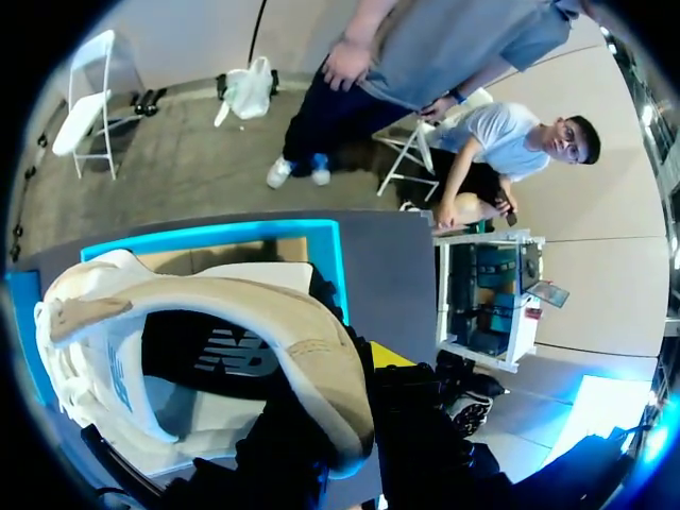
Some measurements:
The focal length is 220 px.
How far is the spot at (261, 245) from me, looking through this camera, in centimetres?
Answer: 35.9
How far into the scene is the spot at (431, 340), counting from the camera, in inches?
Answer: 21.7
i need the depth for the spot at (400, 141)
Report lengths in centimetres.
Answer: 152.8
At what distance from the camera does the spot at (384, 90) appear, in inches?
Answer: 17.9
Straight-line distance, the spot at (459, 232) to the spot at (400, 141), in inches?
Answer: 32.6
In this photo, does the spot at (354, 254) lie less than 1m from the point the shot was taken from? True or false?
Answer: true
